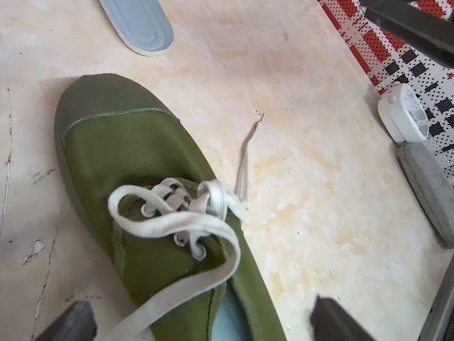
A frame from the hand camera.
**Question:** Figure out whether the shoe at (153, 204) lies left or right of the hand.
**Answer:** left

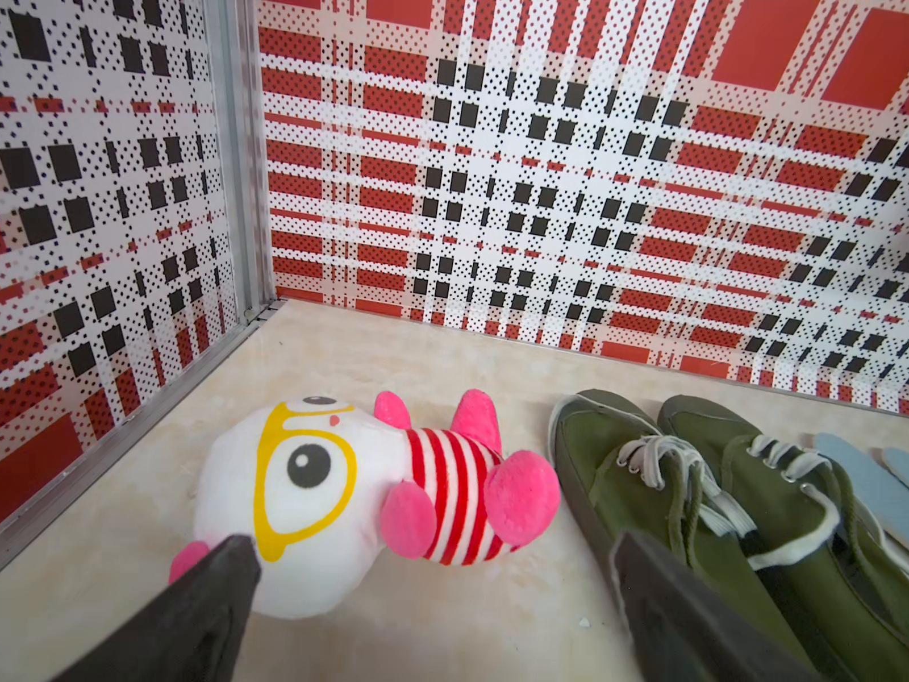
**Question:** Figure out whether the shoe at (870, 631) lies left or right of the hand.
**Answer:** right

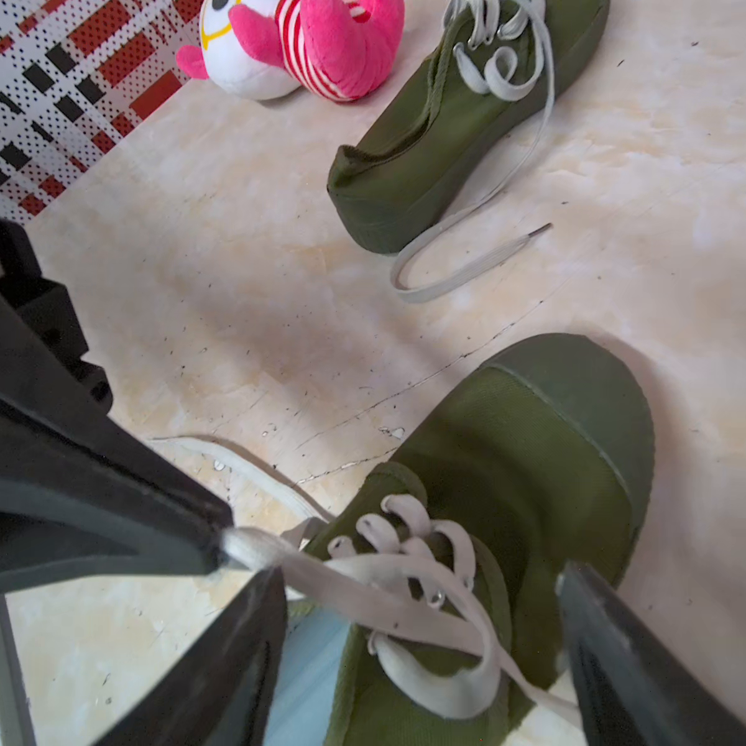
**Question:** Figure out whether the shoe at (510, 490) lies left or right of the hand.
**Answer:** right

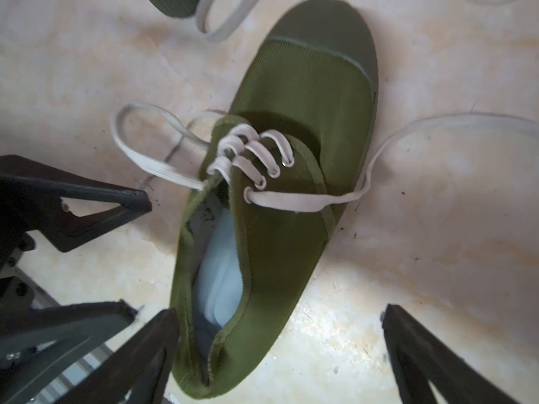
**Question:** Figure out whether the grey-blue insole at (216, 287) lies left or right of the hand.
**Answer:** left

